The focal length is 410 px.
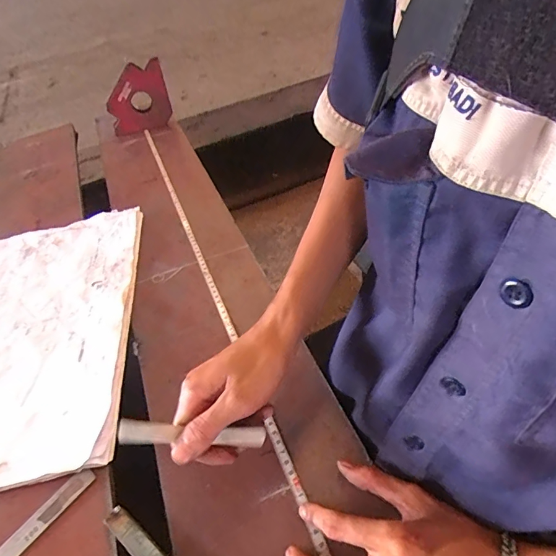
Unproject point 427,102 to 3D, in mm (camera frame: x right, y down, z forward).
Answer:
(73, -86, 204)

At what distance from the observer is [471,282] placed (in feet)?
0.693

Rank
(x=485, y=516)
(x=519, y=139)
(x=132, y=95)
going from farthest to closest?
1. (x=132, y=95)
2. (x=485, y=516)
3. (x=519, y=139)

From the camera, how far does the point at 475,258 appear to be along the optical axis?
0.202m

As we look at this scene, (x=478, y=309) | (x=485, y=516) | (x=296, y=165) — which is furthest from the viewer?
(x=296, y=165)

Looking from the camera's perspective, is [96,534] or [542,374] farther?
[96,534]

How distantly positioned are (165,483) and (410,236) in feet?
0.988

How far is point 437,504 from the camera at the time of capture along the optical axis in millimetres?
308

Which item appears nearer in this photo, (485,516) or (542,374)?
(542,374)

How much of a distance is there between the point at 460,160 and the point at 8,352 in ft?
1.716

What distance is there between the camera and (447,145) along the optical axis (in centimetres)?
17.9

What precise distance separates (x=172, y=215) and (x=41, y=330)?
0.872 feet

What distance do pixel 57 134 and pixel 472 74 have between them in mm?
1060

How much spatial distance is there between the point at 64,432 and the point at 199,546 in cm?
17.9

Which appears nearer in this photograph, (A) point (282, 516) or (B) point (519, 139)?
(B) point (519, 139)

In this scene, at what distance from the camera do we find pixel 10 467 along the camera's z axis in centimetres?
38.9

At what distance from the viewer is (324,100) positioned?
0.372m

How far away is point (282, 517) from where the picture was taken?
13.32 inches

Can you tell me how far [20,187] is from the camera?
780 millimetres

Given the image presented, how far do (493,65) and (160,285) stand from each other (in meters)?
0.471

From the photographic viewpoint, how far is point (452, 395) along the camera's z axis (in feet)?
0.843

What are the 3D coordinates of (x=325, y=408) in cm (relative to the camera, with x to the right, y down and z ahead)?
(4.7, 13.0, 41.1)

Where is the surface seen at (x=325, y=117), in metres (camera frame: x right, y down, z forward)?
(0.043, -0.144, 0.372)
